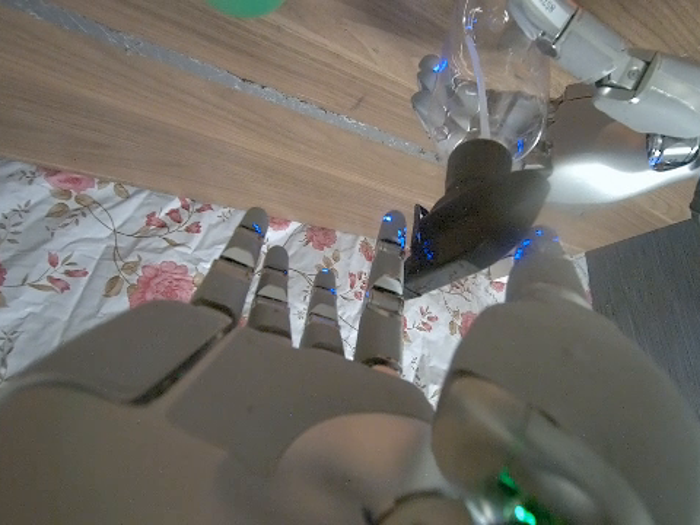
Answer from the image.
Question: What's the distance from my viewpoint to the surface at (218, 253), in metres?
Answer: 0.536

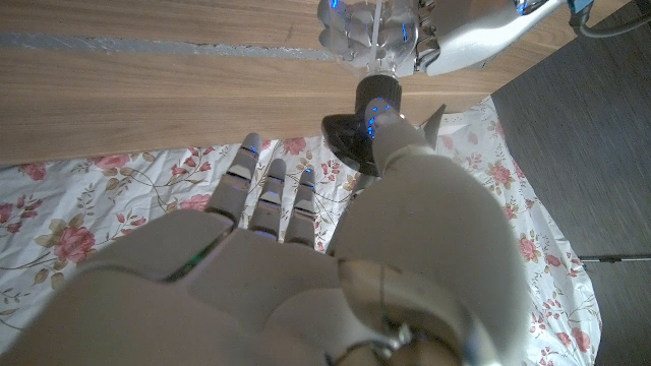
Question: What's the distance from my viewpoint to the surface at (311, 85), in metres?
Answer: 0.421

